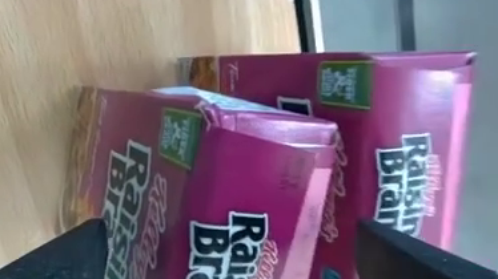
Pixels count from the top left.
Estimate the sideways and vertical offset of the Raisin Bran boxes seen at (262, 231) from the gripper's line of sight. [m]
right by 0.006; up by 0.006
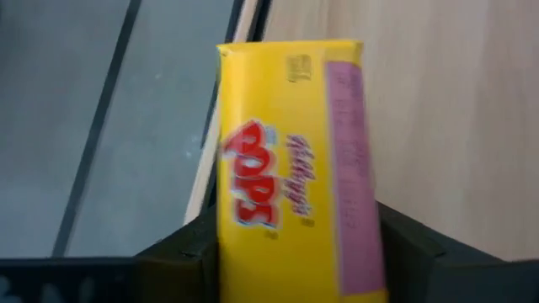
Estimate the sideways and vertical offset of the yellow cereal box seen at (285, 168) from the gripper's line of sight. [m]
left by 0.006; up by 0.028
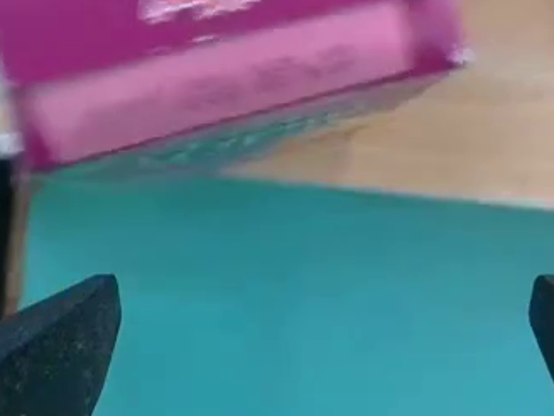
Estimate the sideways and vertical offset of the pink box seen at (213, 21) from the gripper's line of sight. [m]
left by 0.019; up by 0.053
